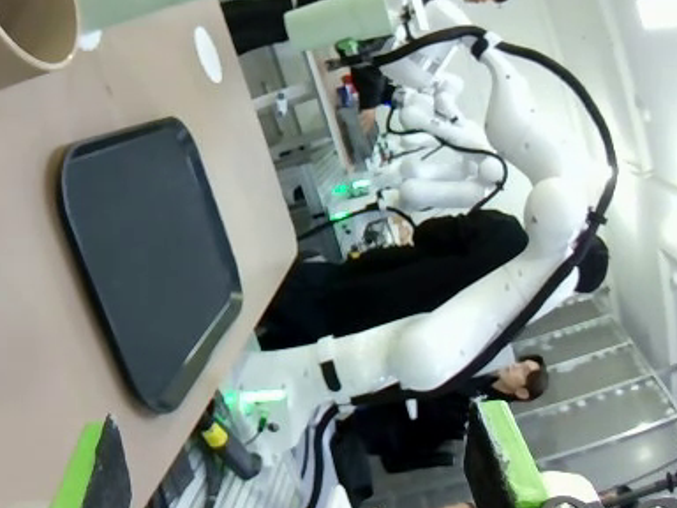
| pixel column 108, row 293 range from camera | 54.0 cm |
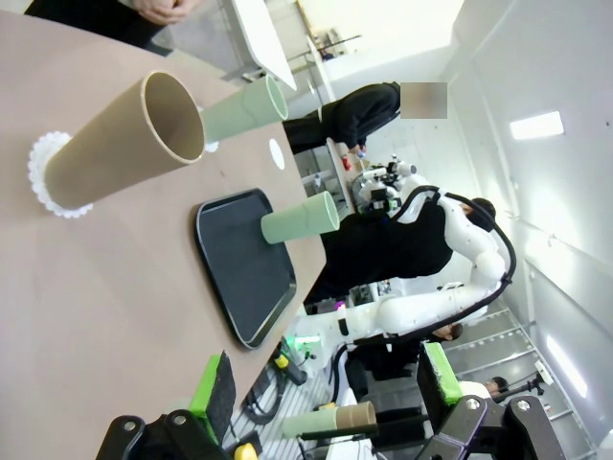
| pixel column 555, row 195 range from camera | 277.7 cm |
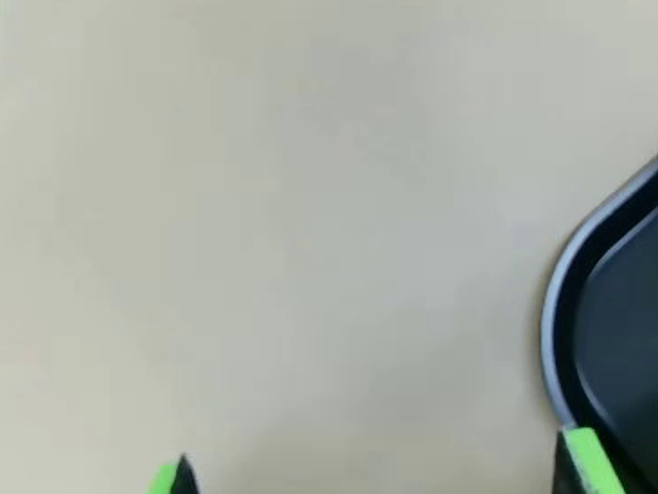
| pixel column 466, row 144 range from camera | 24.9 cm |
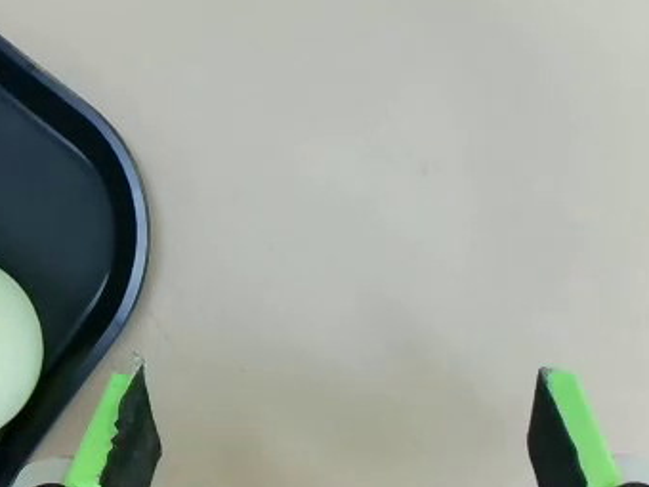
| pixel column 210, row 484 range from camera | 24.3 cm |
